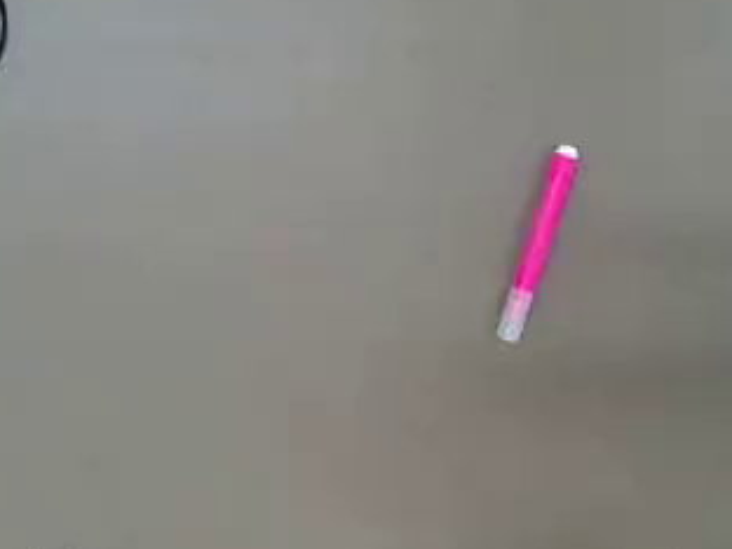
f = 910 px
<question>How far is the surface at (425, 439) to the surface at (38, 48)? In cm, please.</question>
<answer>36.5 centimetres</answer>
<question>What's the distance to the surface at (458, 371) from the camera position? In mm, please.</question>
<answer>614 millimetres</answer>
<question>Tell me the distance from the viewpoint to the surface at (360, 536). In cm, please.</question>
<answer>64.0 centimetres</answer>
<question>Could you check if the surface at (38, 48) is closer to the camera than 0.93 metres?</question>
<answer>yes</answer>
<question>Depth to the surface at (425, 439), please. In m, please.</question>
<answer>0.624 metres</answer>
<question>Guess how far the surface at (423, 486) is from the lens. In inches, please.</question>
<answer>24.8 inches</answer>
